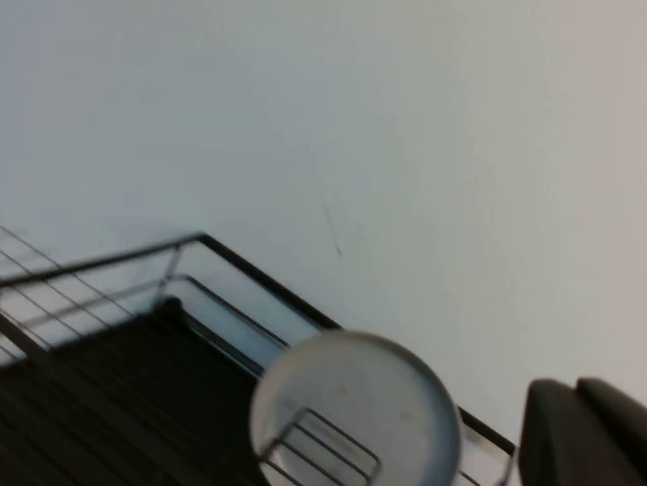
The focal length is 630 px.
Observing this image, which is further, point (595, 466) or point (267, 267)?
point (267, 267)

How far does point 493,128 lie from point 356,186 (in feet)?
0.43

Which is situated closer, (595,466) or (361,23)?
(595,466)

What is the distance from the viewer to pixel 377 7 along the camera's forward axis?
572 mm

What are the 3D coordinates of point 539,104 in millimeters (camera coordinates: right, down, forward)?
(185, -119, 549)

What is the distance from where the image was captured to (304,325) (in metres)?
0.63

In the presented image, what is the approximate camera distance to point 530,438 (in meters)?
0.11

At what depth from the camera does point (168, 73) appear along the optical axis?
0.63 meters

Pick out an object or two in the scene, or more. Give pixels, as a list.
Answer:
- dish rack [93, 397]

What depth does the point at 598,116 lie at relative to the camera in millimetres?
539

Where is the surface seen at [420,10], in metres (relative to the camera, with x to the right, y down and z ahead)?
(0.085, -0.205, 0.563)

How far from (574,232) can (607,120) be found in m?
0.10

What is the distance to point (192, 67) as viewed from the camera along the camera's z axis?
62.5cm

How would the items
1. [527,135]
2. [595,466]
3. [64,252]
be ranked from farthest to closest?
1. [64,252]
2. [527,135]
3. [595,466]

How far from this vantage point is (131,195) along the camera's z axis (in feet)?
2.17

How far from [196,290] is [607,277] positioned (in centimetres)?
39.2

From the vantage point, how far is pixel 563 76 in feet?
1.78

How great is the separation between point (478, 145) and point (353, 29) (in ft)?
0.51
